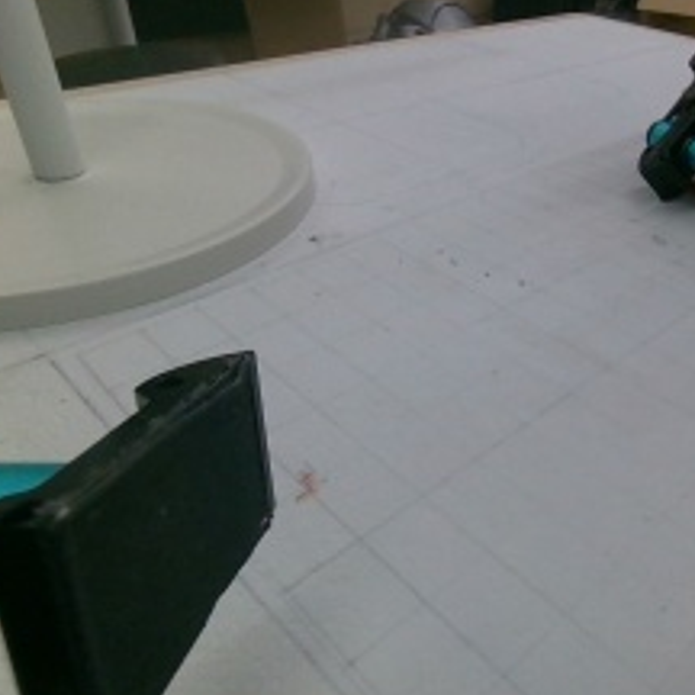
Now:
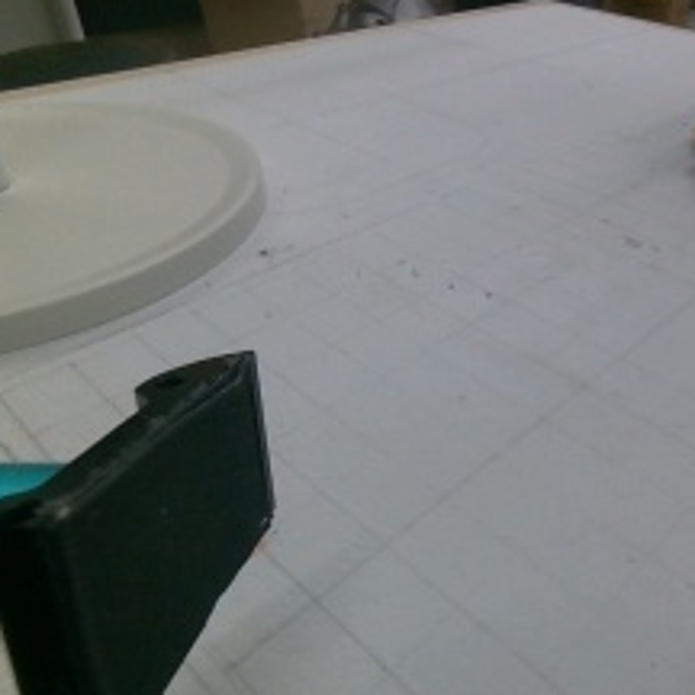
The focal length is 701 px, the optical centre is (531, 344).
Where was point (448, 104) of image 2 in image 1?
[487, 109]
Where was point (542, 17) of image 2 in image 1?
[577, 30]
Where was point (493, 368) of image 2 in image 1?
[525, 348]
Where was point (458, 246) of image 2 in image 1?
[494, 238]
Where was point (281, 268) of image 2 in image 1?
[329, 253]
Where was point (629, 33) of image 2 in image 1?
[662, 46]
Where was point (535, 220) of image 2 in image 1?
[567, 217]
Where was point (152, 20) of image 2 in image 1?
[200, 28]
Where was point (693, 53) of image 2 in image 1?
out of view
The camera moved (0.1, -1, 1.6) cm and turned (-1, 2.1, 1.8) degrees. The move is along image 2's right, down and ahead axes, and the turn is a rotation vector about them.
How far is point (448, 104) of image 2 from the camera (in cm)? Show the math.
Match in image 1: (487, 109)
Lens distortion: small
Without the rotation = (487, 109) rotated by (1, -2.1, -1.8) degrees = (453, 96)
Disparity in y = 96 - 104 = -8 px, too small to triangulate
Depth by eye ~ 42.8 cm
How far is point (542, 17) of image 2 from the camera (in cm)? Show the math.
Match in image 1: (577, 30)
Lens distortion: small
Without the rotation = (577, 30) rotated by (1, -2.1, -1.8) degrees = (541, 15)
Disparity in y = 15 - 17 = -2 px, too small to triangulate
Depth by eye ~ 64.6 cm
